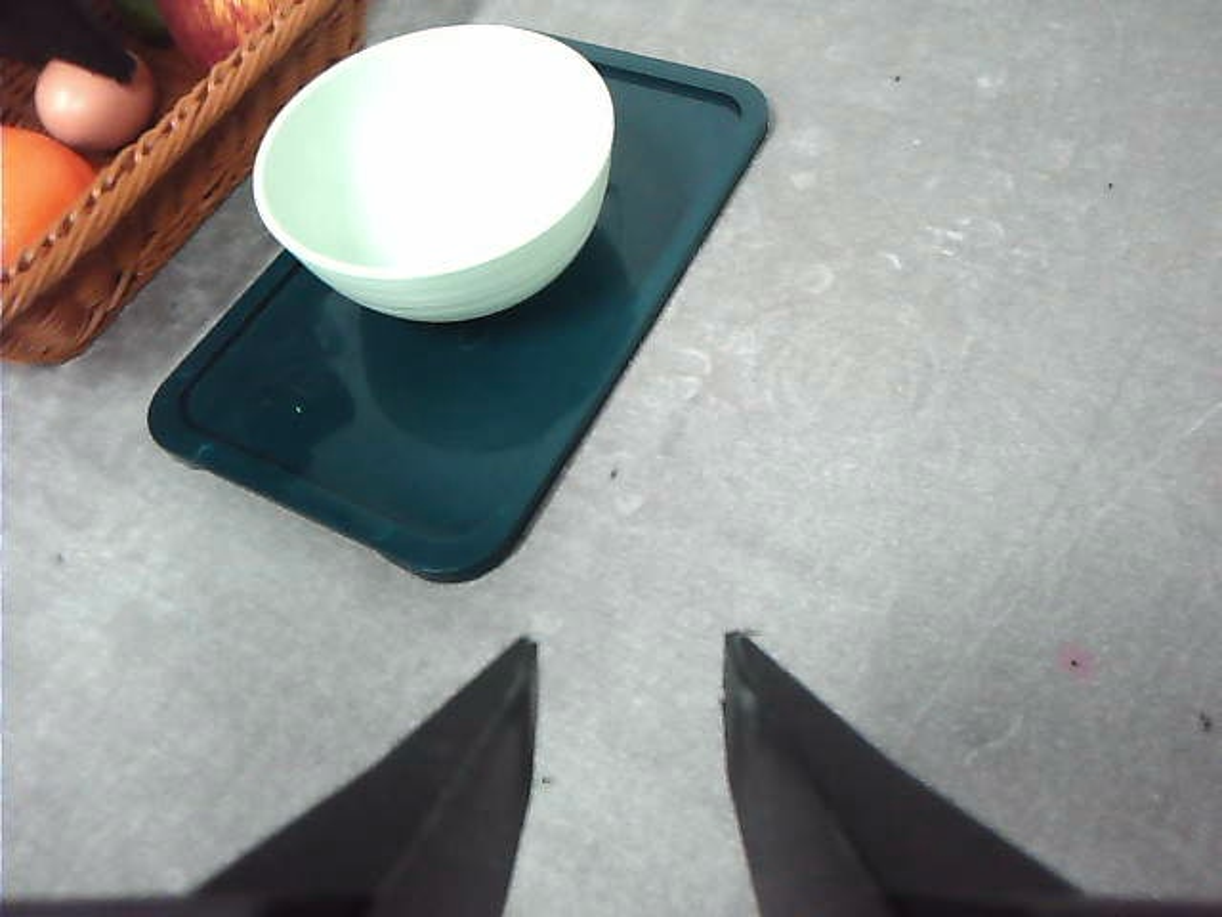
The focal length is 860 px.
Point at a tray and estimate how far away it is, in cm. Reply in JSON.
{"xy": [417, 438], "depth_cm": 32.2}
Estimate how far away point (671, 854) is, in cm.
24.7
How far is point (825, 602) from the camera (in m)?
0.28
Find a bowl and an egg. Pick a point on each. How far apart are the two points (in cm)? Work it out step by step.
Bowl: pixel (430, 176), depth ~ 36.7 cm
Egg: pixel (96, 113), depth ~ 38.1 cm
Gap across the image ~ 15.3 cm
Depth gap = 38.1 - 36.7 = 1.4 cm
Straight-line distance = sqrt(gap across the image**2 + depth gap**2) = sqrt(15.3**2 + 1.4**2) = 15.4 cm
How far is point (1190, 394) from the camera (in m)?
0.30
